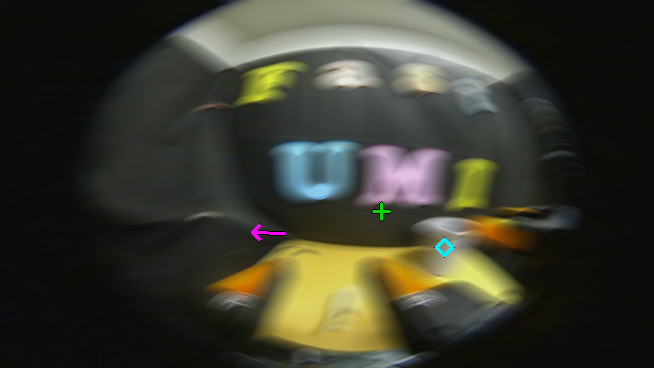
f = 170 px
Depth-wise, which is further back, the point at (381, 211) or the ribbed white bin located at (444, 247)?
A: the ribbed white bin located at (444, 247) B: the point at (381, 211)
B
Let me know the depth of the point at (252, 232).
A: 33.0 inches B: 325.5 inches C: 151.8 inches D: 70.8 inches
A
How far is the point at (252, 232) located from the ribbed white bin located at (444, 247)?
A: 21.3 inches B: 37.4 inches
B
